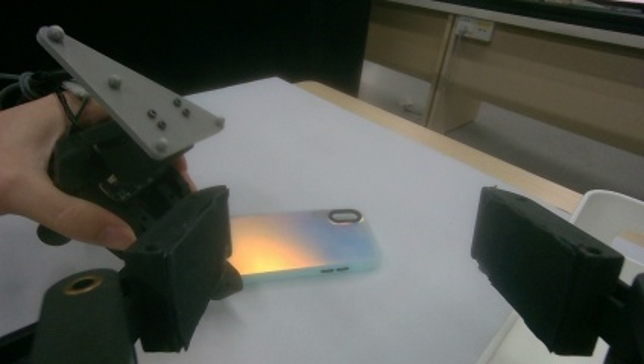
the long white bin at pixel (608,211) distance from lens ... 23.2 centimeters
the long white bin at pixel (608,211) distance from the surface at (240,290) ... 26.7 centimeters
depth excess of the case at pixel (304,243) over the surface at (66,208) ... 13.5 centimeters
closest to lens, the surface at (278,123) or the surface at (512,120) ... the surface at (278,123)
